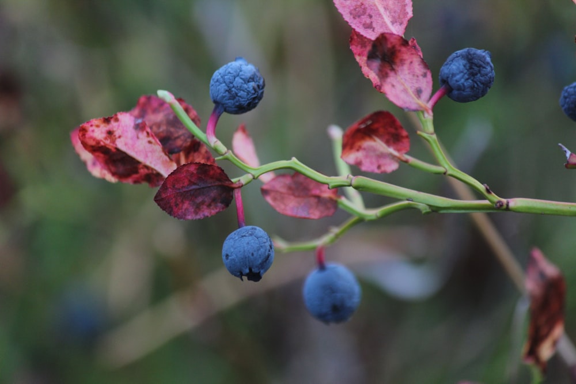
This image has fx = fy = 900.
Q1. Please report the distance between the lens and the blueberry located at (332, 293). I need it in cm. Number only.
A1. 12.1

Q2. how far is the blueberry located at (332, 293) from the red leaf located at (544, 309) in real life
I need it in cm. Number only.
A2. 2.8

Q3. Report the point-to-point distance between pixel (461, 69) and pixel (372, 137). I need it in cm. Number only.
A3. 1.2

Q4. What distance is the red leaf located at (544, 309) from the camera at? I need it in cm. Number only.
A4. 11.7

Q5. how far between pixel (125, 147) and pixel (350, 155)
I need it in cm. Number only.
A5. 2.5

